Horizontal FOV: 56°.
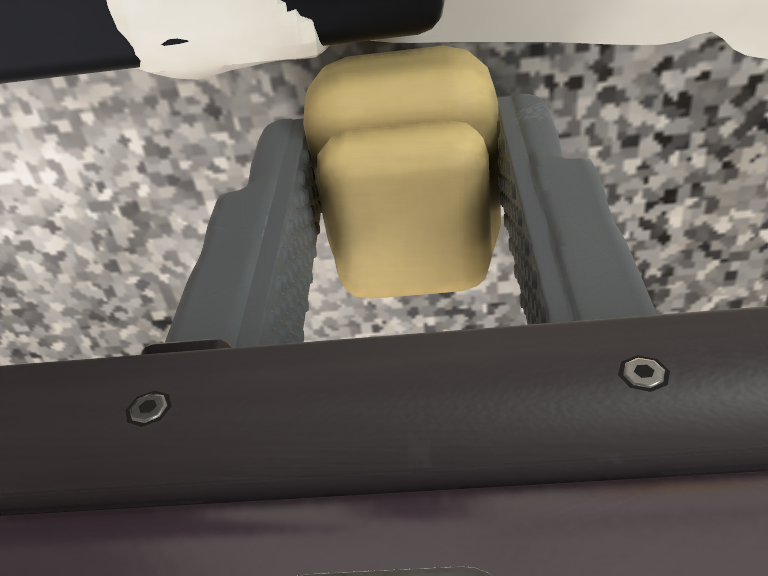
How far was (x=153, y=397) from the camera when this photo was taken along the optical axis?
0.249ft

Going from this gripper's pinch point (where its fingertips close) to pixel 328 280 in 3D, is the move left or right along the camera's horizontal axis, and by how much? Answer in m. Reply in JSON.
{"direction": "left", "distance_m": 0.021}

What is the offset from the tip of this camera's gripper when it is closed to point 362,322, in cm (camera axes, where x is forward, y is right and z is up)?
(5.5, -1.1, -4.2)

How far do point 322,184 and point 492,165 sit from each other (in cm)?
3.6

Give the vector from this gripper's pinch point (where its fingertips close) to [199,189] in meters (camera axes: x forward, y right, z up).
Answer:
(0.026, -0.053, -0.006)

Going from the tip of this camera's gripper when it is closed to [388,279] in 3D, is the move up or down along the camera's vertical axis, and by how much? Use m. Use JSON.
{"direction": "down", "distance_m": 0.030}

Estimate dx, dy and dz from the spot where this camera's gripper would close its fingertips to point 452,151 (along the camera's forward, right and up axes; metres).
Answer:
(-0.031, 0.008, -0.007)

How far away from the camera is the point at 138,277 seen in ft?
0.68

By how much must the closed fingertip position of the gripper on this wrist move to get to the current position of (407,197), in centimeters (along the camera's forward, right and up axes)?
(-2.6, 0.0, -1.4)

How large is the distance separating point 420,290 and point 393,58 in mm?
47

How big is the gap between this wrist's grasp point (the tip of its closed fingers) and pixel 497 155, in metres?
0.02

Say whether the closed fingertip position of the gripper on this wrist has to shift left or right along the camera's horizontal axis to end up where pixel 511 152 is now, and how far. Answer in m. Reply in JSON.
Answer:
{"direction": "right", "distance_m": 0.019}

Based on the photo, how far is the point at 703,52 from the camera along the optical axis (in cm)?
16.3

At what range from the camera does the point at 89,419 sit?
75 mm

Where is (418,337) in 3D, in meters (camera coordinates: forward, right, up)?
(0.079, 0.004, -0.005)

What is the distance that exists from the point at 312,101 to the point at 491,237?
0.160ft

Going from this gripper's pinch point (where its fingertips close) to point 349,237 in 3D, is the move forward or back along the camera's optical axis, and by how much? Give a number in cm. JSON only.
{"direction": "back", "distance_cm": 2.0}

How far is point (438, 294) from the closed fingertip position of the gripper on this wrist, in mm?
59

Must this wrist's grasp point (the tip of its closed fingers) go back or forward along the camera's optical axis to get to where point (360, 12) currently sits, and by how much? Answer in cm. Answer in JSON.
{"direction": "back", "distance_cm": 2.0}

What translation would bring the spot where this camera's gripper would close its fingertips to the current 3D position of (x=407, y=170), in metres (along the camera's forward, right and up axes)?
(-0.030, 0.000, -0.010)
